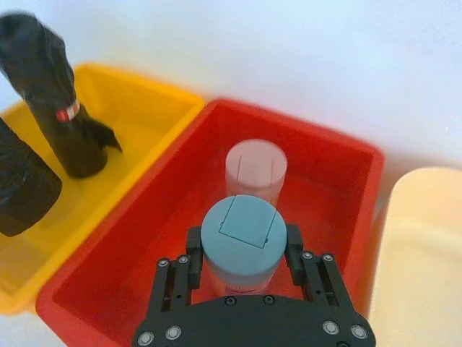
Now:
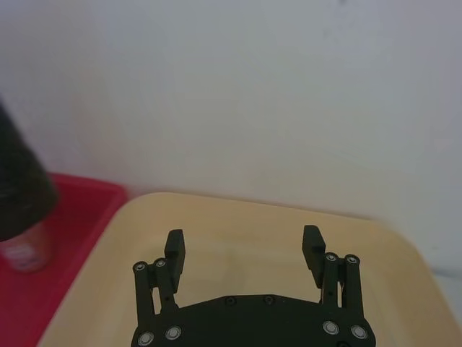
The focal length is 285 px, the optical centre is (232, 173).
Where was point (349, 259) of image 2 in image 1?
on the gripper
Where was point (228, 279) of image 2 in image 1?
out of view
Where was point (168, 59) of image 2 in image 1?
out of view
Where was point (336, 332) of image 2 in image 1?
on the gripper
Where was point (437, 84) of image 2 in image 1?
out of view
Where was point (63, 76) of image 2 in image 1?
out of view
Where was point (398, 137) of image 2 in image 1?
out of view
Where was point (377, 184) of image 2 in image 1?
out of view
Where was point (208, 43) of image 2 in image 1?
out of view
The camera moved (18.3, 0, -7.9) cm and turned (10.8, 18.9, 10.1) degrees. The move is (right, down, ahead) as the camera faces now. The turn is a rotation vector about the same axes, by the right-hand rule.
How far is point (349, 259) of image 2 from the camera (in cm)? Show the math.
Same point in image 1: it moves with the camera, so can't triangulate
Estimated depth ≈ 14.8 cm
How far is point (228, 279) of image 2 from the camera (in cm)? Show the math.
Same point in image 1: out of view, so can't triangulate
Estimated depth ≈ 35.8 cm
